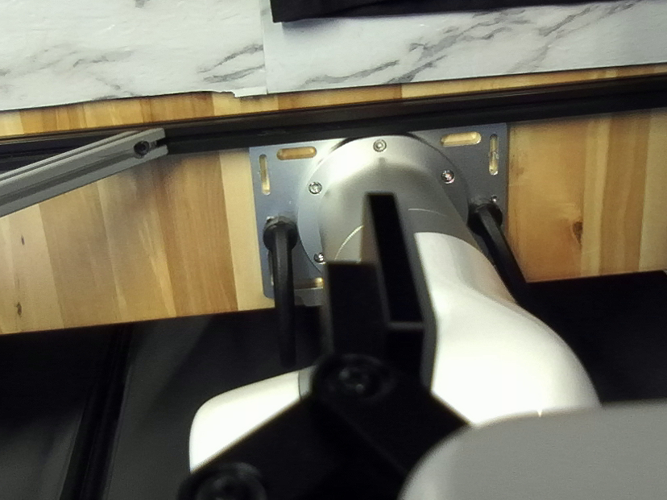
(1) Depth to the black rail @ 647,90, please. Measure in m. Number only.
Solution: 0.605
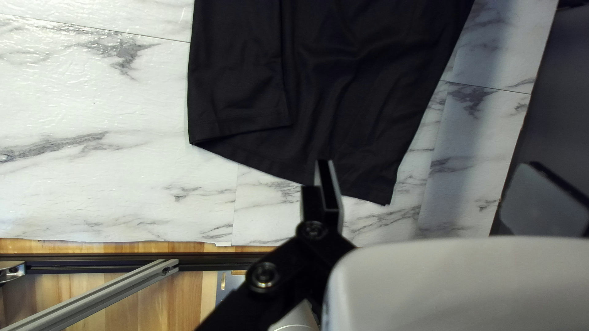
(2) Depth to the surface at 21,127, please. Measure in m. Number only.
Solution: 0.385
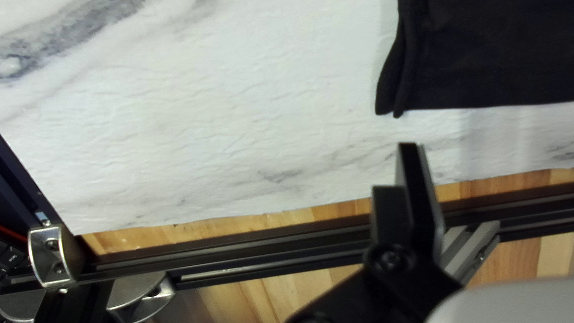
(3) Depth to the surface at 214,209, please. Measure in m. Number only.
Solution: 0.294
